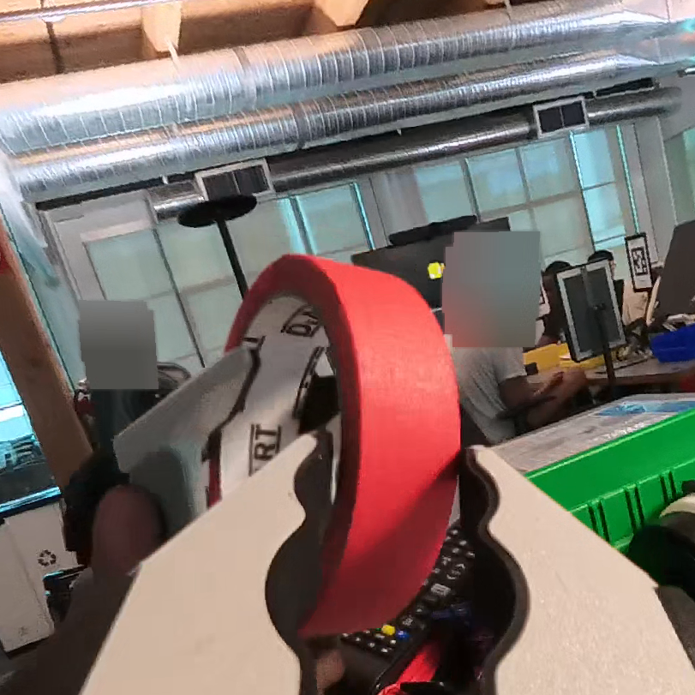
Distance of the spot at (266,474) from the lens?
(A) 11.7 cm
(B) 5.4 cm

A

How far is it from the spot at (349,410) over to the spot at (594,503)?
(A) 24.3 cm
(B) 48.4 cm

A

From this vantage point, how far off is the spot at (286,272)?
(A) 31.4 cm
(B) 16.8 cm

B

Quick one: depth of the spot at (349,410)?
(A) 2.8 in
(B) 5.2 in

B

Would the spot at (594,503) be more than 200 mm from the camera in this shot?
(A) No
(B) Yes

B

